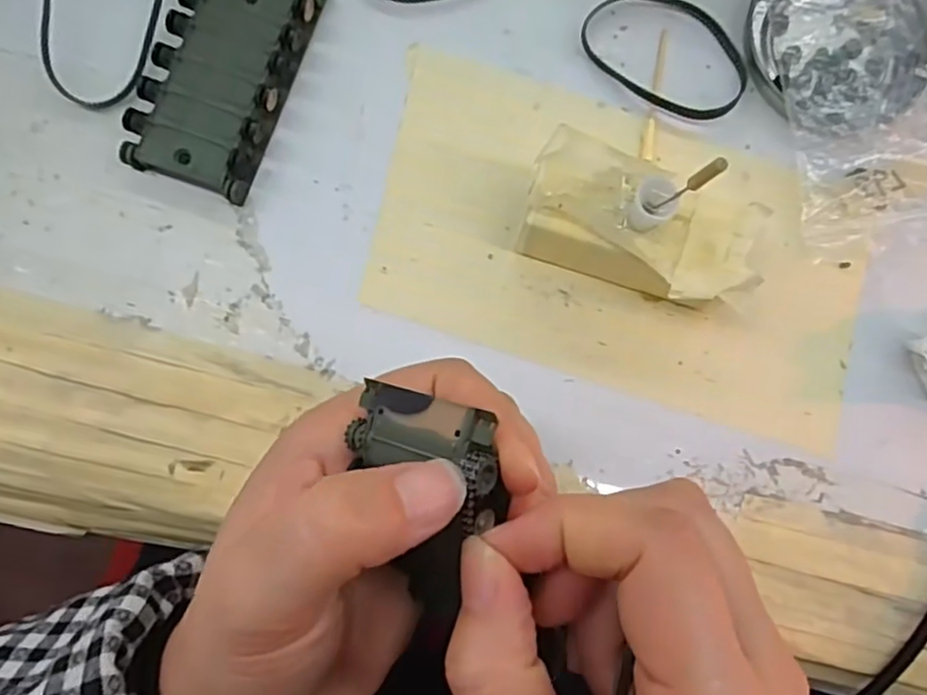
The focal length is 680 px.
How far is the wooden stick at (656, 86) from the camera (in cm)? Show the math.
Endpoints: (663, 28), (646, 161)
Physical size ≈ 5.4 cm
Apparent size = sqrt((663 - 646)^2 + (161 - 28)^2) = 134 px
Distance from the camera = focal length * physical size / apparent size = 680 * 5.4 / 134 = 27.4 cm
